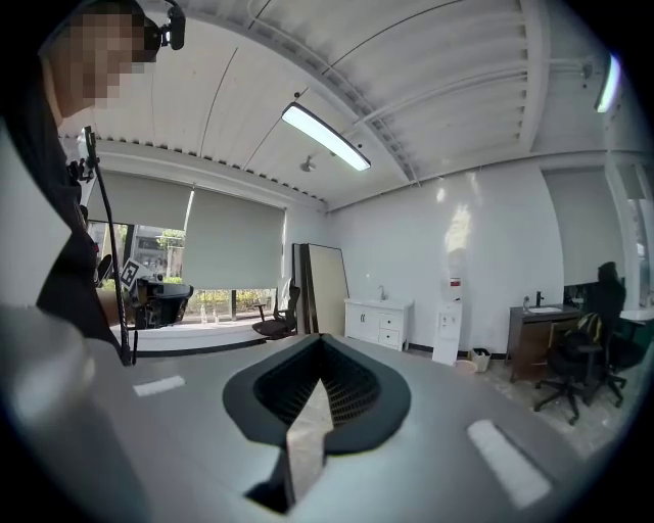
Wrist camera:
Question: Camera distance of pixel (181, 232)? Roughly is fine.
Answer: 6 ft.

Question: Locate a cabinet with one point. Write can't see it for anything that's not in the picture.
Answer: (373, 323)

